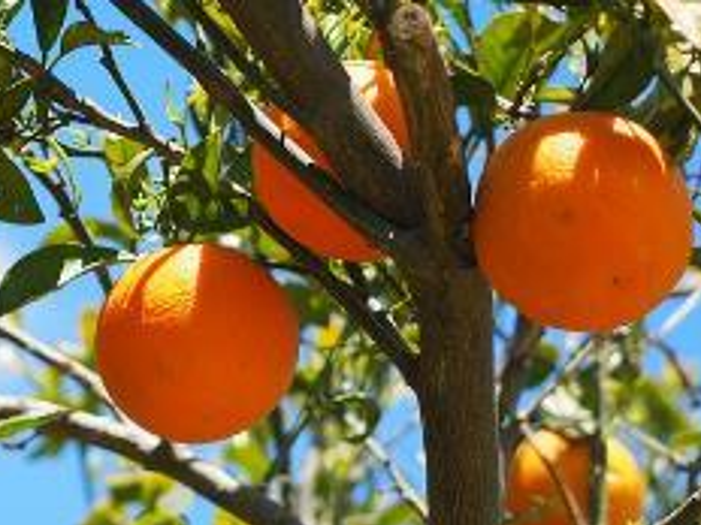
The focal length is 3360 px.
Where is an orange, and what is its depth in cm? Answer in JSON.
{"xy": [581, 221], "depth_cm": 110.3}
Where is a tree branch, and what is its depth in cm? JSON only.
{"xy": [222, 496], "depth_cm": 142.3}
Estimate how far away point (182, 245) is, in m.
1.211
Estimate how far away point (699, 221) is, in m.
1.150
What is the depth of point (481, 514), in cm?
120.2
